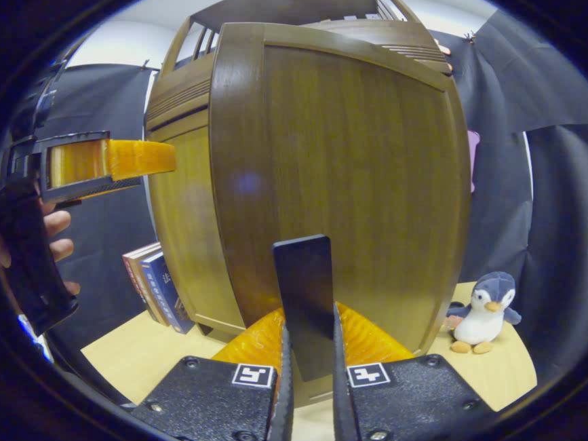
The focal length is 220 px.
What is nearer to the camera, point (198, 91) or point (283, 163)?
point (283, 163)

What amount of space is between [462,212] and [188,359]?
0.303 m

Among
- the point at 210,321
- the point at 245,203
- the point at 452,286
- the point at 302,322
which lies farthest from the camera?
the point at 210,321

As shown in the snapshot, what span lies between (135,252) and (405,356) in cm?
69.3

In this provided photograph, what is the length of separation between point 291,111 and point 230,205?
0.279 ft

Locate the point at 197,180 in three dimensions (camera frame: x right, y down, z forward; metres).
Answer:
(-0.169, -0.079, 0.345)

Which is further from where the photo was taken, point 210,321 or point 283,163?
point 210,321

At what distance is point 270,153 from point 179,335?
669 mm

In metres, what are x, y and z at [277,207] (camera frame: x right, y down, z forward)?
(-0.012, -0.010, 0.148)

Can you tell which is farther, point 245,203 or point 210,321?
point 210,321

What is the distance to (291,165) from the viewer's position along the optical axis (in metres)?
0.145

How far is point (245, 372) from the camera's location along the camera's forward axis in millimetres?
63

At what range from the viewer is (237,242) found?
141 mm

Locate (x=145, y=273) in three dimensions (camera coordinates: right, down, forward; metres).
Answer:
(-0.405, 0.158, 0.472)

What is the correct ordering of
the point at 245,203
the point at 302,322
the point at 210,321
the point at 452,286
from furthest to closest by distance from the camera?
the point at 210,321, the point at 452,286, the point at 245,203, the point at 302,322

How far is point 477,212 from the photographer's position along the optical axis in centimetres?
65.2

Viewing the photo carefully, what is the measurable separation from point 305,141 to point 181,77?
36.4cm

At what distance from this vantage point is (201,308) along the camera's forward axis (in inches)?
17.82

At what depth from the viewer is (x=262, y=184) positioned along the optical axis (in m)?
0.141

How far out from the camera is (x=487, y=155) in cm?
57.0

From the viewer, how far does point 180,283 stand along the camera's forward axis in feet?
1.484

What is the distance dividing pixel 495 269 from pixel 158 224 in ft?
4.063

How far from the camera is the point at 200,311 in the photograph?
18.08 inches
